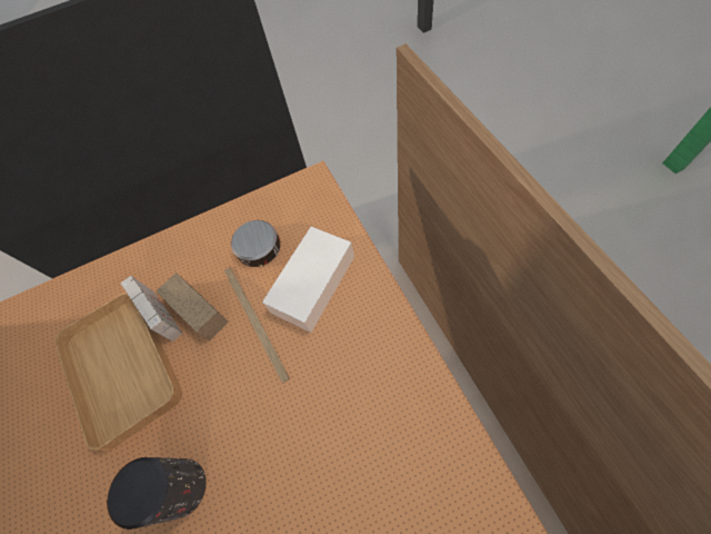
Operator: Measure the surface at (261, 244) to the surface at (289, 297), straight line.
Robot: 5 inches
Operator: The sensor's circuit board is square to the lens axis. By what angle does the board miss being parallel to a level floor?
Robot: 28 degrees
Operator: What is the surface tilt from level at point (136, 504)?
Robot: 0 degrees
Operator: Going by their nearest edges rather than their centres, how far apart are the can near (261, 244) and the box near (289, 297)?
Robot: 2 inches
